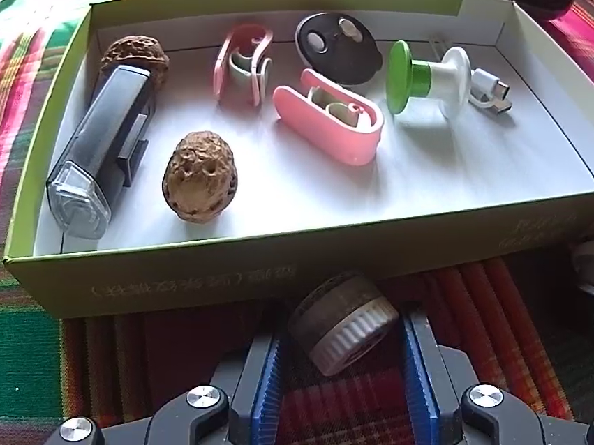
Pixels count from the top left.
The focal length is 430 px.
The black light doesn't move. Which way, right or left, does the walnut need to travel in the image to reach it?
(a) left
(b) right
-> a
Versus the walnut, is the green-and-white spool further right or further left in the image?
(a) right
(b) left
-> a
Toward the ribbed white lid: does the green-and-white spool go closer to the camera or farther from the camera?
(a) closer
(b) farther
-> a
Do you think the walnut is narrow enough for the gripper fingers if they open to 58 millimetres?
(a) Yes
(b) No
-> a
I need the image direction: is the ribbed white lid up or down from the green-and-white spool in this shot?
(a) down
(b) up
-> a
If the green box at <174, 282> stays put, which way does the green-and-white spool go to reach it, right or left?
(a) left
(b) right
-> a
